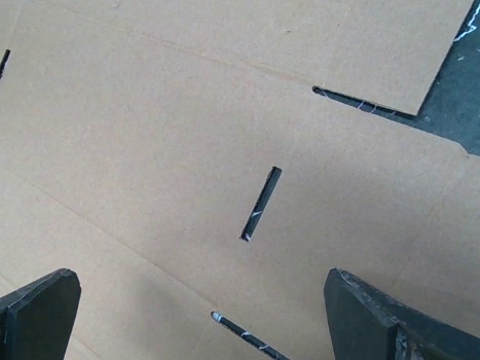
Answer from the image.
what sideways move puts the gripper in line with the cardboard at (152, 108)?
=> 0.022 m left
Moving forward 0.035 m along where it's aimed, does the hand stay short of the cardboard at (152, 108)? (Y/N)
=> Y
